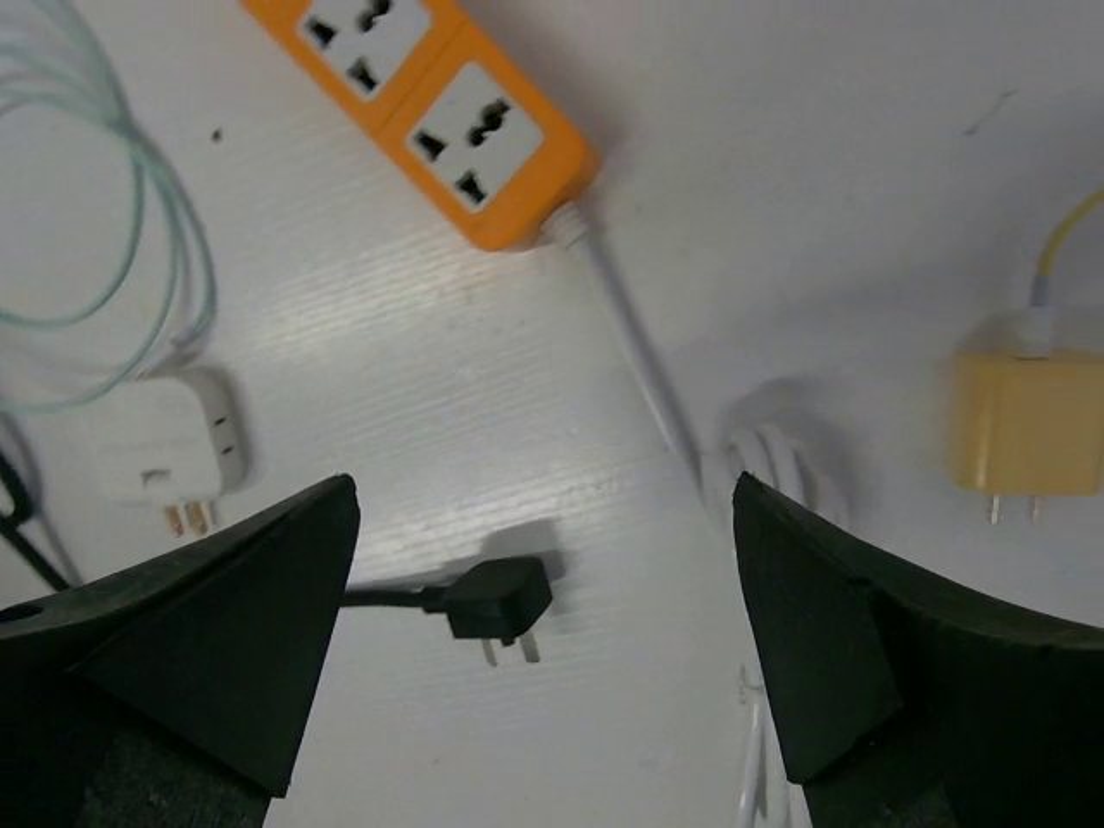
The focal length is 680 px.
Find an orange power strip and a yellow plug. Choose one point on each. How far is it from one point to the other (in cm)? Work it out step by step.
Orange power strip: pixel (426, 85), depth ≈ 21.0 cm
Yellow plug: pixel (1028, 414), depth ≈ 20.6 cm
Difference across the image ≈ 21.2 cm
Depth difference = 21.0 - 20.6 = 0.4 cm
Straight-line distance = √(difference across the image² + depth difference²) = √(21.2² + 0.4²) = 21.2 cm
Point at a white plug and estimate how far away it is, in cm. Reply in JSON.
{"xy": [163, 432], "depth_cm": 28.5}
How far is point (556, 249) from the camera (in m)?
0.245
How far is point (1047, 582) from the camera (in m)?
0.243
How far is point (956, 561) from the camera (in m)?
0.247
